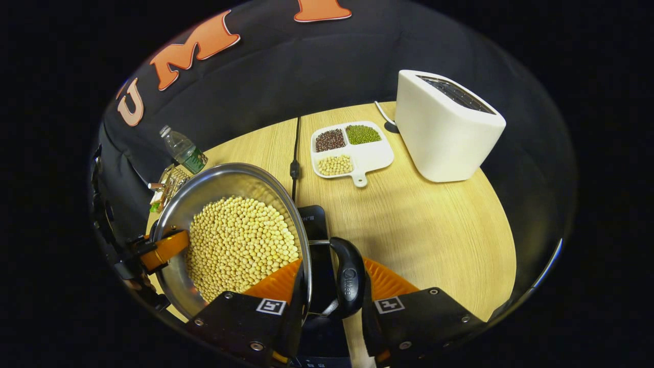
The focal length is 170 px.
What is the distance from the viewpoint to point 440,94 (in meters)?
0.148

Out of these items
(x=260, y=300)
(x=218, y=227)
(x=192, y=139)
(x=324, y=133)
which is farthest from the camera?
(x=192, y=139)

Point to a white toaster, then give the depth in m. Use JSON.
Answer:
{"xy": [444, 128], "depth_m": 0.160}

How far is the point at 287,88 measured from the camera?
0.427 meters

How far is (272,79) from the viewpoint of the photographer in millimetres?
388

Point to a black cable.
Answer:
[295, 153]

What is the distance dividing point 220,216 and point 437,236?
0.324m

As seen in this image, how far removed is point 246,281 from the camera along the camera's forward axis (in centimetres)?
14.4

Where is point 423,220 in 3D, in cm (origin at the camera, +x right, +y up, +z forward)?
(15.0, -5.6, 22.0)

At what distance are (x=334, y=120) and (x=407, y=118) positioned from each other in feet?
0.710

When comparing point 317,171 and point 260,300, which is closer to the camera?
point 260,300

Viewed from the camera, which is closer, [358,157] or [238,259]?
[238,259]

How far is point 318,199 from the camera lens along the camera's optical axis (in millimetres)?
286

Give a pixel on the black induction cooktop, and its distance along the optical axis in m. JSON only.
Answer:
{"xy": [314, 225], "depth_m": 0.204}

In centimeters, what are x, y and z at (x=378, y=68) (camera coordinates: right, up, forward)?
(16.7, 44.7, 38.5)

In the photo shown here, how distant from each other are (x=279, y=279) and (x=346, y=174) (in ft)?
0.733

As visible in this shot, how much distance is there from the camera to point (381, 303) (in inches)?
2.44

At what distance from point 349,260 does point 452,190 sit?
0.247m

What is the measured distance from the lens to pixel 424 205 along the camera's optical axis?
23.3cm

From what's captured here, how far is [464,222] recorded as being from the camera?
197 millimetres

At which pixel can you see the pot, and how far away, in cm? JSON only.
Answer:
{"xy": [225, 183], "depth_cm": 20.1}
